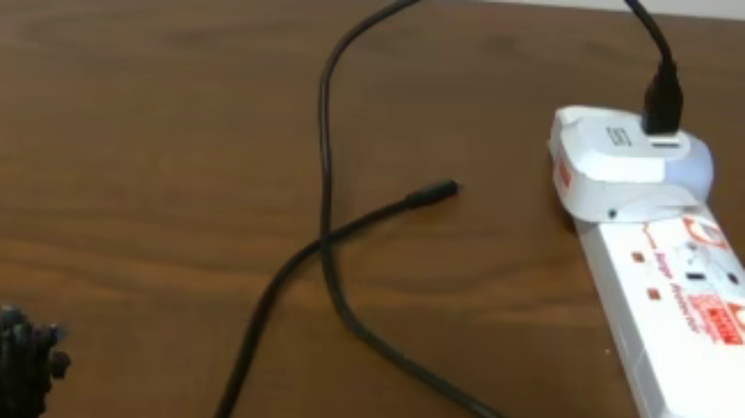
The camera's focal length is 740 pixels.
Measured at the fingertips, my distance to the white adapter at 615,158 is 270 mm.
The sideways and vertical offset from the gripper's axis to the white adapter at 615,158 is 100 mm to the right and 93 mm down.
